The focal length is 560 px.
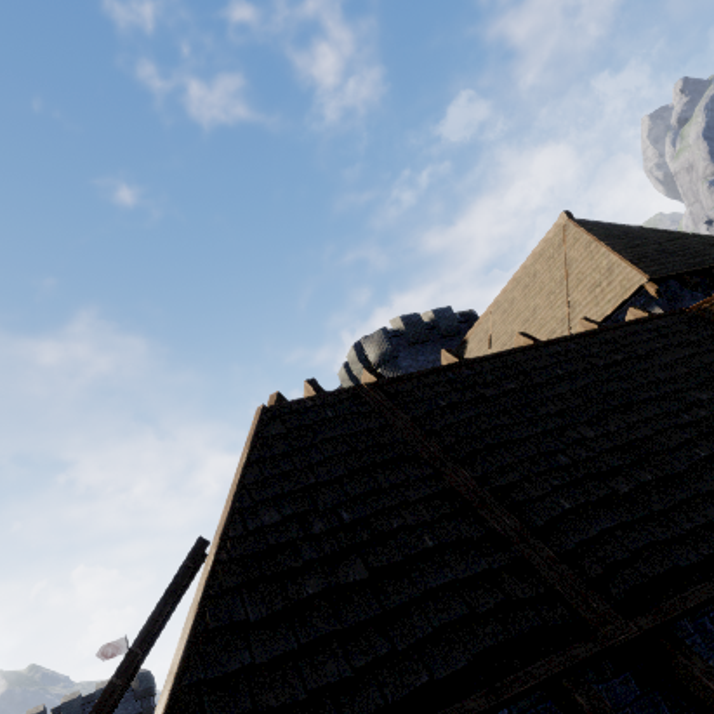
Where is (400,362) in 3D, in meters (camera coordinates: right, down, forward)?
(2.24, 0.31, 31.00)

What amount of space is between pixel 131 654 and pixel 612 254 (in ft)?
57.4

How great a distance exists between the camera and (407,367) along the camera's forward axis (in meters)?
30.9

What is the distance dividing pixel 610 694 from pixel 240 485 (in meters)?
3.34

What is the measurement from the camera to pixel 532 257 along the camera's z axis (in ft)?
80.1

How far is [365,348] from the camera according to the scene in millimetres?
31373

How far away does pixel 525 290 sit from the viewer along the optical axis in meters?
24.1

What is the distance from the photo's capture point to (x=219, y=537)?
14.9 ft

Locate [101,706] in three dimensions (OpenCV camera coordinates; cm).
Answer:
(-263, 357, 542)

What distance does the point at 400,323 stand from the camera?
105 feet

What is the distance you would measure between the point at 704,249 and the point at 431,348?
1526 centimetres

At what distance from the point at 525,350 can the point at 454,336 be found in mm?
25333

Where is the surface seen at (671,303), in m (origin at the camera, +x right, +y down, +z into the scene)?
(8.89, -1.52, 16.68)

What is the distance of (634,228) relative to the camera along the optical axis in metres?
21.1

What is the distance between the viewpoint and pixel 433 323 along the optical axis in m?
33.0

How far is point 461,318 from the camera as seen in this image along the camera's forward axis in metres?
34.0
